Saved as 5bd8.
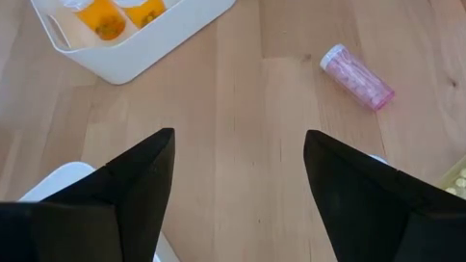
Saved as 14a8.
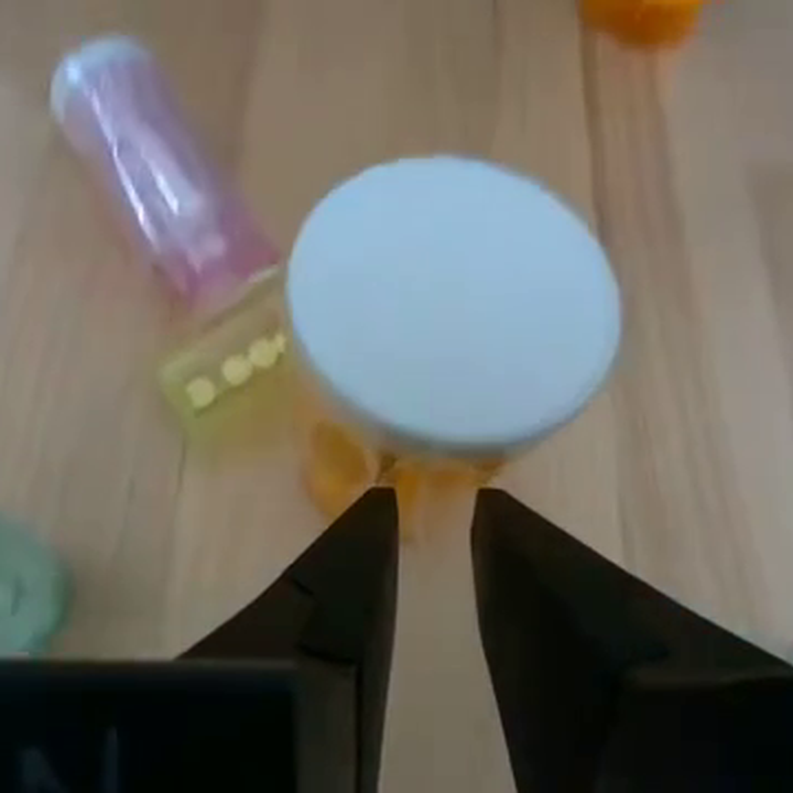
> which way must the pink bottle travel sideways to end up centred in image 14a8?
right
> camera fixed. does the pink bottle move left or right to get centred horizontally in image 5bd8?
left
